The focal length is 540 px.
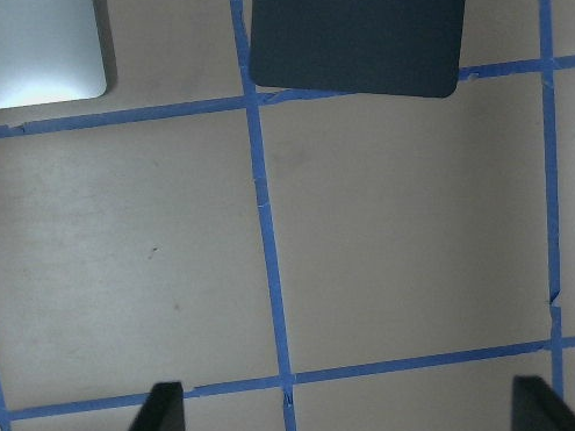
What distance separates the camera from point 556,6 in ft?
1.36

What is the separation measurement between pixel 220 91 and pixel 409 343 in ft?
0.87

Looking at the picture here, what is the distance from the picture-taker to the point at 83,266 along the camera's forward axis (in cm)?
45.3

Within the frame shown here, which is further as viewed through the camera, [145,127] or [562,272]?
[562,272]

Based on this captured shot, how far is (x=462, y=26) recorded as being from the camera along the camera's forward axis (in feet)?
1.37

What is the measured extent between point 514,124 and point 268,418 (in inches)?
12.85

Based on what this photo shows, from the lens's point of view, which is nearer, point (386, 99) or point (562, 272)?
point (386, 99)

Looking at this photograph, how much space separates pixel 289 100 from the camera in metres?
0.43

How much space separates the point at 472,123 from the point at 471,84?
32mm

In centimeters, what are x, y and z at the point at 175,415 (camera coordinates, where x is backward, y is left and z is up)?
(-14.1, 2.8, -5.1)

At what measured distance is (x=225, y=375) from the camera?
0.47 metres

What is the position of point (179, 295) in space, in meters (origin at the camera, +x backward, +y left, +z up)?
(-0.459, 0.090, -0.067)

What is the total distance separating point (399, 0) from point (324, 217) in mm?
181

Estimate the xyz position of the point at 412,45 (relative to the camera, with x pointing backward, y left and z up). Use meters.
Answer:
(-0.418, -0.099, 0.134)

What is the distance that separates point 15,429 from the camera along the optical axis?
18.97 inches

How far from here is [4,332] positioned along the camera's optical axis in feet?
1.52

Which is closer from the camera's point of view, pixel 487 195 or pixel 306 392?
pixel 487 195

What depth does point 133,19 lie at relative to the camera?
413mm

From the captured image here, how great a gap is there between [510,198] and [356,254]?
137 mm

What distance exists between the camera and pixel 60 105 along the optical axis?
0.42 metres

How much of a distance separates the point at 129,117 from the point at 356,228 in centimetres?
20.3
